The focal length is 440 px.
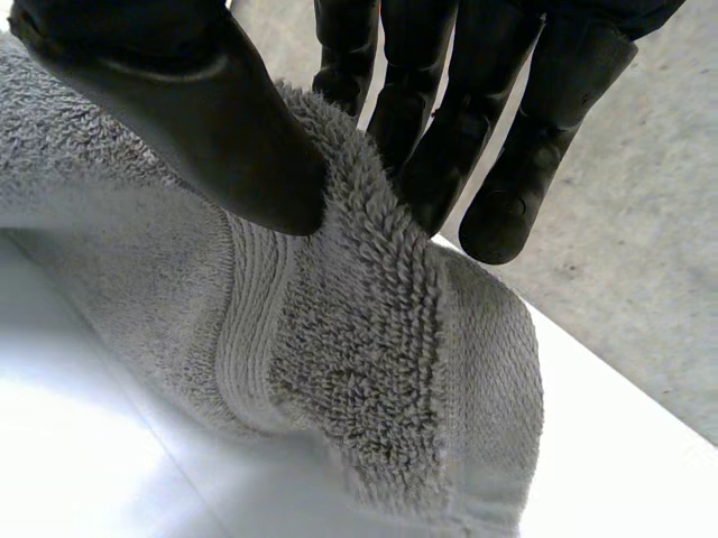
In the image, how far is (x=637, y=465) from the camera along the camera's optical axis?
42.1cm

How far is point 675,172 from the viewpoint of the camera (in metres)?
0.53

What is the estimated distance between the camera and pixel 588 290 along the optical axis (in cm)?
60.0

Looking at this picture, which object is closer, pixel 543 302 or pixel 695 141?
pixel 695 141

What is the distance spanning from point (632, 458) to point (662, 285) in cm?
23.6

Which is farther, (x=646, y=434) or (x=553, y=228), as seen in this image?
(x=553, y=228)

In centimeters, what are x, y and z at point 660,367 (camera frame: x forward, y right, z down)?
(56.8, 39.6, 13.2)

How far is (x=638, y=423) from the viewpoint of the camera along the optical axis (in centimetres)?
49.9

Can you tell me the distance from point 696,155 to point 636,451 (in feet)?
1.13

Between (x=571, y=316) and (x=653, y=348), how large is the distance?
0.338 feet

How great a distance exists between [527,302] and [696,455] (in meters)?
0.26

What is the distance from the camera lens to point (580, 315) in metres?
0.61

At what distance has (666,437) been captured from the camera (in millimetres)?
503

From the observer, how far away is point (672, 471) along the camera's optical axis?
0.45m

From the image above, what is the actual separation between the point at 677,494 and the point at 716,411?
197mm

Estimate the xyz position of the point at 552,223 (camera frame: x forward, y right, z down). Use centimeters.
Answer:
(61.1, 27.4, -5.8)

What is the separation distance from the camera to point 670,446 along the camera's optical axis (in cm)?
48.8

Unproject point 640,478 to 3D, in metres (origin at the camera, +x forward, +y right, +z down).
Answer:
(0.407, 0.265, 0.198)

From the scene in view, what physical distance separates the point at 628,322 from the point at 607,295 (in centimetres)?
4.3

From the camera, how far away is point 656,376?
1.874 feet
